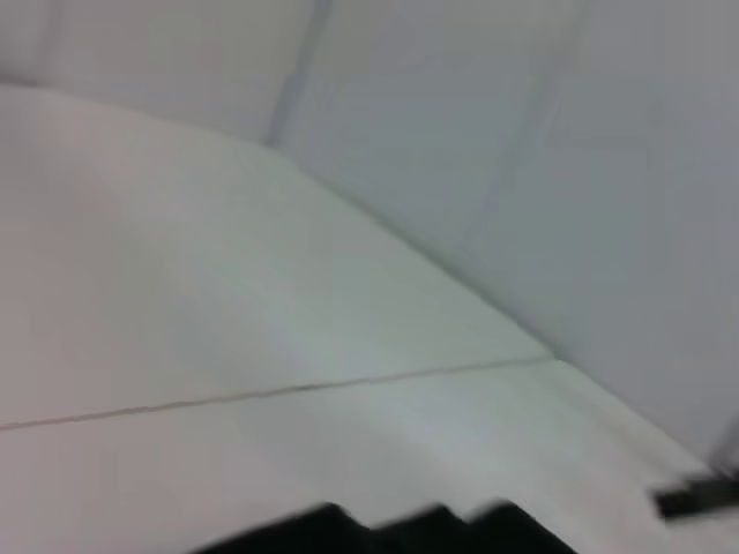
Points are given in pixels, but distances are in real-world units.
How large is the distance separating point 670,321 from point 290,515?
596 millimetres

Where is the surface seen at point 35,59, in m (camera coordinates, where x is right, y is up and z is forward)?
(-0.368, 0.250, 0.801)

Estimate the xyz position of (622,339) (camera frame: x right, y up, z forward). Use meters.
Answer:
(0.310, -0.071, 0.840)

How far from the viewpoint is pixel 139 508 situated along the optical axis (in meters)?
0.320

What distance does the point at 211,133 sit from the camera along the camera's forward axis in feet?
3.353

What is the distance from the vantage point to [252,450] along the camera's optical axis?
0.398 meters

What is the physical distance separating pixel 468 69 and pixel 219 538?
0.769 m

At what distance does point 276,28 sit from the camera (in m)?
1.015

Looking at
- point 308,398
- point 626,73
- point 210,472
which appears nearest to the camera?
point 210,472

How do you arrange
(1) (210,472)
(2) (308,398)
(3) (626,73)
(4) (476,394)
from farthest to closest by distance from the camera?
(3) (626,73), (4) (476,394), (2) (308,398), (1) (210,472)

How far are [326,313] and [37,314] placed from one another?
26.5cm

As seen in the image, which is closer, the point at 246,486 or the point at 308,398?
the point at 246,486

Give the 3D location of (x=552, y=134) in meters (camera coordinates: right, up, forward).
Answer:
(0.239, 0.183, 0.886)

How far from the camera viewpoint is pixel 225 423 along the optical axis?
1.340ft

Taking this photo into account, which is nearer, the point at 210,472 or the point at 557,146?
the point at 210,472

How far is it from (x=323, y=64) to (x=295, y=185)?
0.228 metres

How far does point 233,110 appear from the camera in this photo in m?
1.042

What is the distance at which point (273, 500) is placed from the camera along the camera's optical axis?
370 mm

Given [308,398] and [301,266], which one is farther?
[301,266]

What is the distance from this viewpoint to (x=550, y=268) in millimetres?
889

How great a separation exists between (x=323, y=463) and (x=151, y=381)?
0.112 metres

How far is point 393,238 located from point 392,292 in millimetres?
226

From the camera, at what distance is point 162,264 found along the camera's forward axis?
55.2 cm
